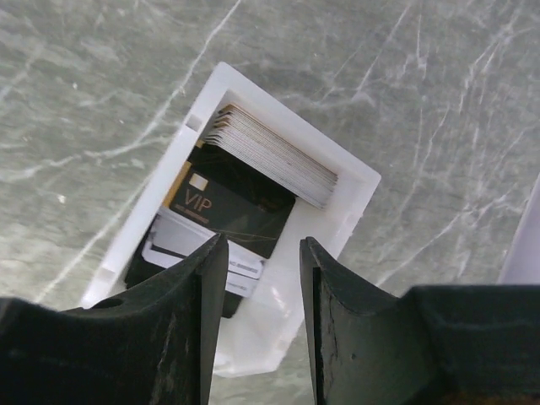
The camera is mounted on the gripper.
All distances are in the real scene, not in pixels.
How much is the distance from pixel (x=329, y=383) to pixel (x=373, y=121)? No need to be exact. Don't use digits. -> twenty-six centimetres
Taking 50 centimetres as the threshold, is pixel (x=2, y=284) beyond it from the camera? Yes or no? -> no
Determine whether pixel (x=370, y=208) is positioned at a distance of less than 70 centimetres from the camera. Yes or no? -> yes
How far does pixel (x=334, y=297) lie from the point of view of this shot? No need to be exact. Don't use digits. -> eight centimetres
